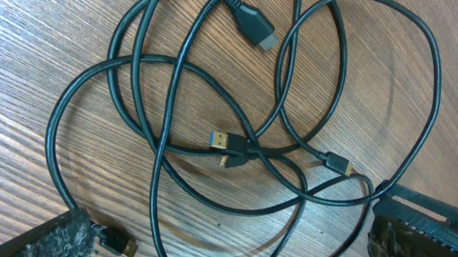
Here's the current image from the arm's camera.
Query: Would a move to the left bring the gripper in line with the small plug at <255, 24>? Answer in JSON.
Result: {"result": false}
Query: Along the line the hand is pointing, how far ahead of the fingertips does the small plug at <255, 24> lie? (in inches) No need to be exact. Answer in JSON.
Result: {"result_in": 6}
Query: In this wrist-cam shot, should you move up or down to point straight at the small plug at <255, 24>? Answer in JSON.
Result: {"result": "up"}
